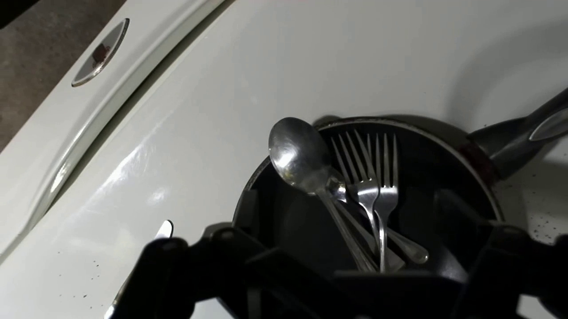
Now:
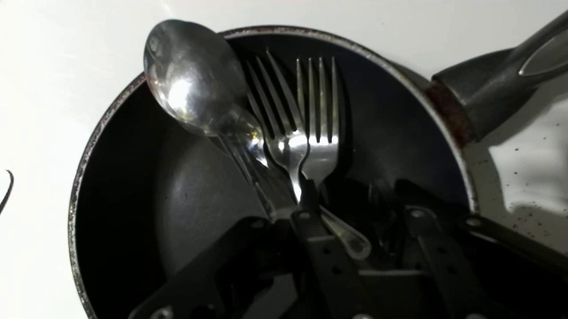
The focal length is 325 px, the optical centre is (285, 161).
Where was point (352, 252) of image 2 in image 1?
[415, 259]
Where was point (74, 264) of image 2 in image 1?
hidden
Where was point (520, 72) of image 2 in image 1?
[529, 138]
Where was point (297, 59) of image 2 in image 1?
[368, 134]
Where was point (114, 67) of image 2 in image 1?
[232, 142]
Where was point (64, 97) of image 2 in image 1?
[199, 167]
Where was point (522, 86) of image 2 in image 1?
[532, 146]
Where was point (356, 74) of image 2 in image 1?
[412, 141]
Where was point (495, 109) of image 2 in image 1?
[514, 160]
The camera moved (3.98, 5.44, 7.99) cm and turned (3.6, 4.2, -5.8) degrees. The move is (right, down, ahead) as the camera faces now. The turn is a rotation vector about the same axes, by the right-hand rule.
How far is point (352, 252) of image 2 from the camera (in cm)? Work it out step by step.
In image 1: (415, 259)
Lens distortion: small
Without the rotation = (415, 259) rotated by (-3.6, -4.2, 5.8) degrees = (379, 290)
Disparity in y = 290 - 252 = 38 px
Pixels from centre = 290 - 161 = 129 px
Depth = (focal length × move down - pixels from centre × move ahead) / disparity = (325 × 5.44 - 129 × 7.99) / 38 = (1768 - 1030.71) / 38 = 737.29 / 38 = 19.4 cm
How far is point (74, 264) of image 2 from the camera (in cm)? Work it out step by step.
In image 1: hidden, so can't triangulate
Depth by eye ≈ 16.1 cm
